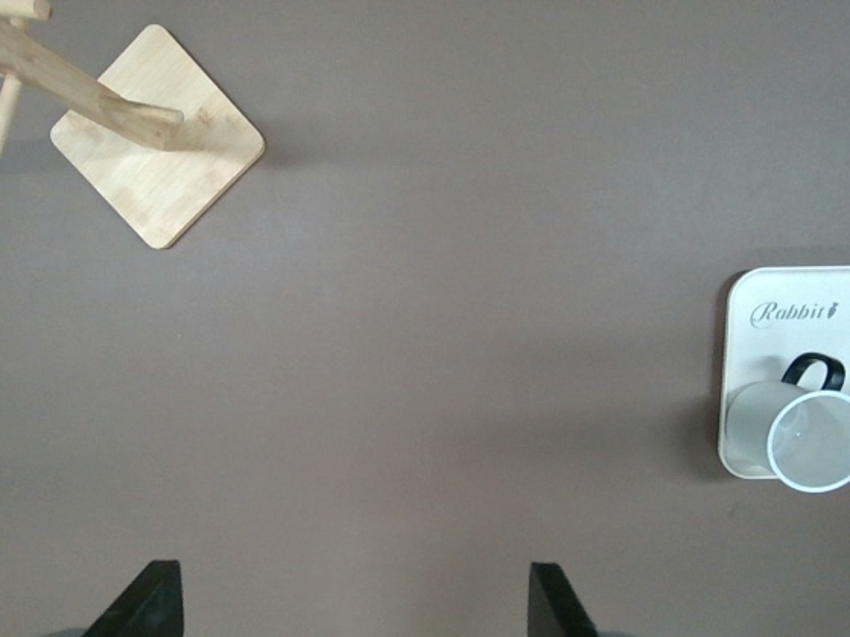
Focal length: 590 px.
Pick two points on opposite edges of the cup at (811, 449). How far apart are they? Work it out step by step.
Actual size ≈ 11.0 cm
Endpoints: (773, 382), (834, 488)
Size in the image = sqrt((834 - 773)^2 + (488 - 382)^2) = 122 px
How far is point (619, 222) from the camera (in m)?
0.591
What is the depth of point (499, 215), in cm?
59.4
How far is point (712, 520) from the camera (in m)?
0.636
